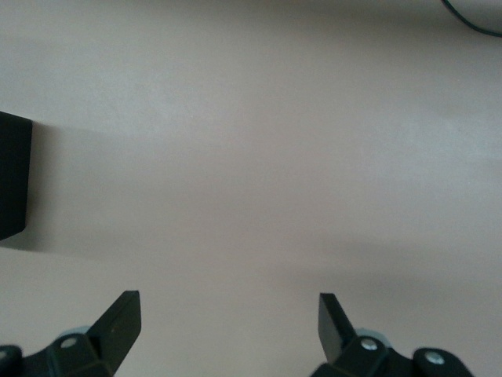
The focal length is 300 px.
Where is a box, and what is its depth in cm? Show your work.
Pixel: (14, 177)
Opposite edges: (16, 115), (16, 234)
Size in the image = 234 - 115 = 119 px
True size ≈ 21.9 cm
Depth = focal length × true size / size in the image = 300 × 21.9 / 119 = 55.2 cm
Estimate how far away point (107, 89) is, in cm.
56.8
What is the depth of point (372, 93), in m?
0.558
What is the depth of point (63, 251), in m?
0.597
